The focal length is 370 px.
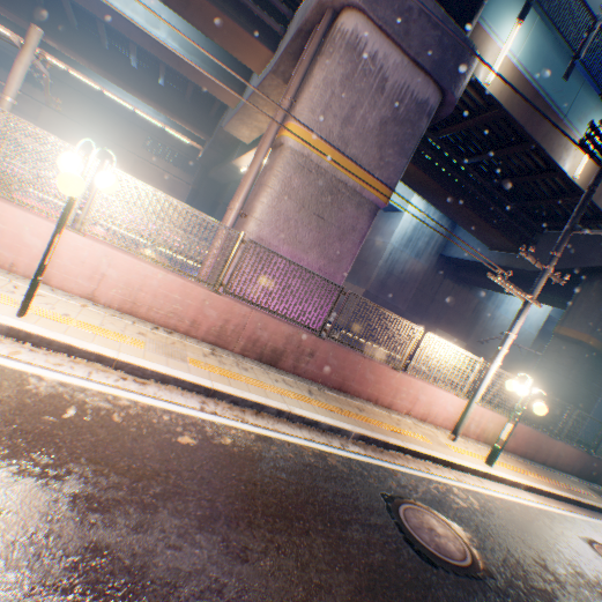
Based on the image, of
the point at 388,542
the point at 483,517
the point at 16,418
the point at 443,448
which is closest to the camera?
the point at 16,418

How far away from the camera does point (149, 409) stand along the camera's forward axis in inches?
179

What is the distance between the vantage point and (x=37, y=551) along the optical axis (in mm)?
2350

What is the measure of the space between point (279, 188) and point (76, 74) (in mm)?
29554

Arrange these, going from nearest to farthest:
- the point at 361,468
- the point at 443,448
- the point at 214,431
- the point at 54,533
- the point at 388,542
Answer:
the point at 54,533 → the point at 388,542 → the point at 214,431 → the point at 361,468 → the point at 443,448

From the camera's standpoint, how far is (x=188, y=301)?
7.08 meters

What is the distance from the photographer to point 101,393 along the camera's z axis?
14.5ft

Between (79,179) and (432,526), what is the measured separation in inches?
250

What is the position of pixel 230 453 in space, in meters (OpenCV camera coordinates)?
(-0.85, 1.85, 4.45)

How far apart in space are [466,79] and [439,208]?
821 cm

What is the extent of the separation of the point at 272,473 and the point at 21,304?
410cm

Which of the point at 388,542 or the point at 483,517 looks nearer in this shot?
the point at 388,542

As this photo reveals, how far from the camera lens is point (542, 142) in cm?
1196

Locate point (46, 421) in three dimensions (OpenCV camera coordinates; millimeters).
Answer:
(-2388, 1138, 3535)

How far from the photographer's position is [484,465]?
871cm

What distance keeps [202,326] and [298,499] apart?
4041 mm

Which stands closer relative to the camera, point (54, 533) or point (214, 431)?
point (54, 533)

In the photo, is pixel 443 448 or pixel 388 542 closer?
pixel 388 542

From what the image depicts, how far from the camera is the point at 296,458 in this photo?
5107 millimetres

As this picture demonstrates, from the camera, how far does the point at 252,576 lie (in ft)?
9.51

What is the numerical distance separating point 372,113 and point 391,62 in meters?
1.21

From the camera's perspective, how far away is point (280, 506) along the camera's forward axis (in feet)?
12.8

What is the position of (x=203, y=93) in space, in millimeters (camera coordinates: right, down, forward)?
(-6161, -13271, 24324)
